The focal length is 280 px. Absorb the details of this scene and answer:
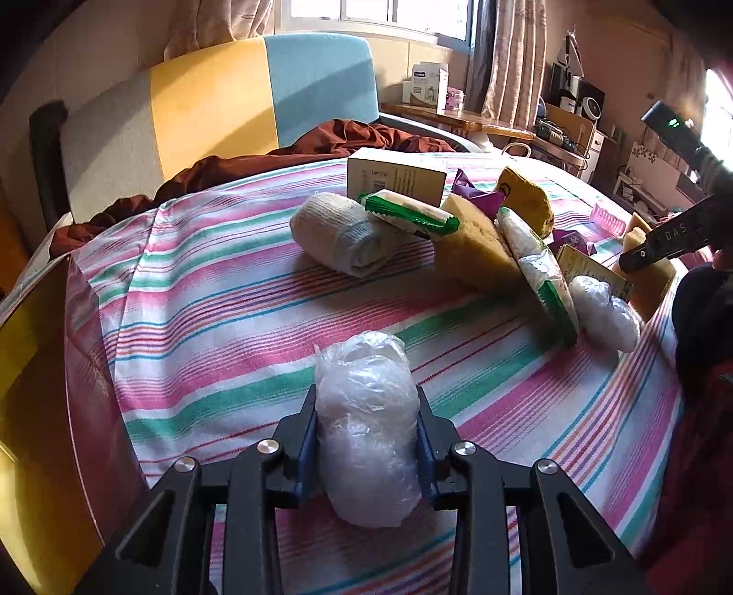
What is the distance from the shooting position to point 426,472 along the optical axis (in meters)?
0.074

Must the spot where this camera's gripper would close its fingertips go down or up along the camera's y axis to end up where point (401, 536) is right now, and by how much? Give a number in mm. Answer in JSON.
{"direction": "down", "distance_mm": 51}

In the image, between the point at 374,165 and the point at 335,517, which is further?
the point at 374,165

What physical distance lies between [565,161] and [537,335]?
1.803 m

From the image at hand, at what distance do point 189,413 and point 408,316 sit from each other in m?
0.136

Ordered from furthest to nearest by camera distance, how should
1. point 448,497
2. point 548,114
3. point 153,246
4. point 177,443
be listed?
1. point 548,114
2. point 153,246
3. point 177,443
4. point 448,497

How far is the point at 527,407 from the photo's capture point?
0.125m

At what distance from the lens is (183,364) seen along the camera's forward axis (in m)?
0.139

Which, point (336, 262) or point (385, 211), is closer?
point (385, 211)

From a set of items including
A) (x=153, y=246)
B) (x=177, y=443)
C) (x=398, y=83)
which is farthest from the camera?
(x=398, y=83)

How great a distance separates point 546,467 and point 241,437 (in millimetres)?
121

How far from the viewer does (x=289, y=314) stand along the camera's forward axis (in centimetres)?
16.5

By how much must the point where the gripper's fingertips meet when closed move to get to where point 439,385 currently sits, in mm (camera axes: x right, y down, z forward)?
(38, -2, 6)

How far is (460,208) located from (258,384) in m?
0.165

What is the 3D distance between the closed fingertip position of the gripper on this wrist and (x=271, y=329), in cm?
6.7

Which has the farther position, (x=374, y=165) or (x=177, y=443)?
(x=374, y=165)

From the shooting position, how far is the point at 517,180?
0.213m

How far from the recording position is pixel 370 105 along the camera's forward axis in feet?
2.541

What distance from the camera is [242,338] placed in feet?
0.493

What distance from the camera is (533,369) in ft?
0.465

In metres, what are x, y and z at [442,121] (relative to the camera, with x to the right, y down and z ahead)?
(0.277, -0.709, 0.795)

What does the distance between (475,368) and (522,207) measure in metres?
0.178

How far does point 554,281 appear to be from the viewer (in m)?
0.134

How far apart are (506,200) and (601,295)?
13.6 centimetres

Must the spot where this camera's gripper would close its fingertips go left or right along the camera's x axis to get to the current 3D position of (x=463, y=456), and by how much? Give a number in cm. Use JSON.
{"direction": "right", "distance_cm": 2.9}

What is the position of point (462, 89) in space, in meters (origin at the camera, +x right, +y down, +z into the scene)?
(0.552, -1.311, 1.123)

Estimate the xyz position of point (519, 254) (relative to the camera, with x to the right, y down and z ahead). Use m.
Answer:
(0.104, -0.044, 0.166)
